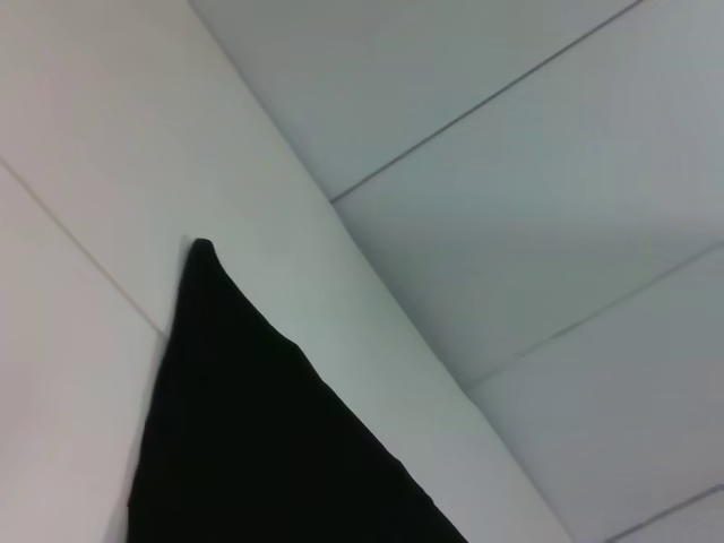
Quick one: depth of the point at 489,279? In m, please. approximately 1.006 meters
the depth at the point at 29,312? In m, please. approximately 0.269 meters
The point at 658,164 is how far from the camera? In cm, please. approximately 94.5 centimeters
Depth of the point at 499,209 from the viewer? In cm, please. approximately 97.3 centimeters
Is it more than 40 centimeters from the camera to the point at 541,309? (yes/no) yes
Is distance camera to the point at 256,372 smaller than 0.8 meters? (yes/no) yes
